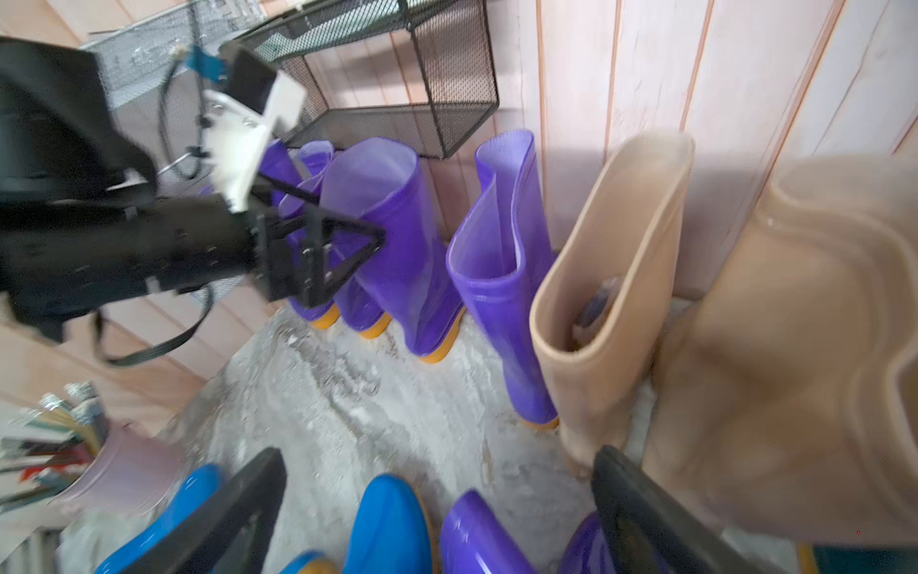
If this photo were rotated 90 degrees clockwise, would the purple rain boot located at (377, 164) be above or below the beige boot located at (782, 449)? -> above
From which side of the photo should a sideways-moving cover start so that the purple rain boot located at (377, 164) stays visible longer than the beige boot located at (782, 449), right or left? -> right
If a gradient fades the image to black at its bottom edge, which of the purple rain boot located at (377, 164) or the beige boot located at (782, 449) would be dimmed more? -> the beige boot
